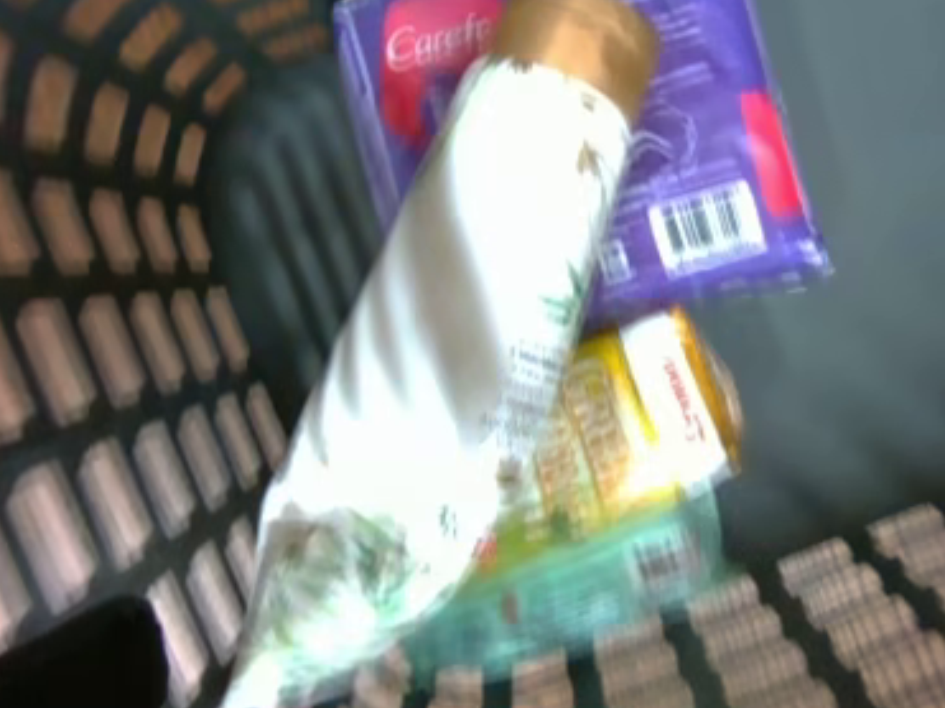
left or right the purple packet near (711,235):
Right
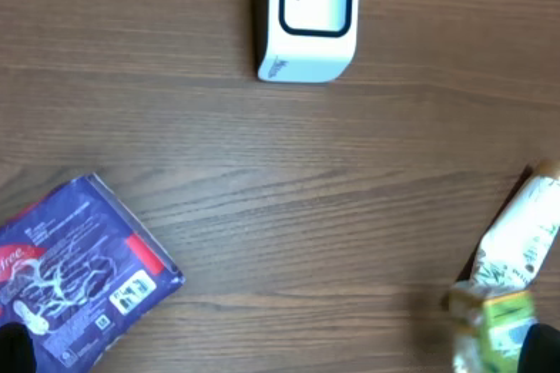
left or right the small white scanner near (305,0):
Right
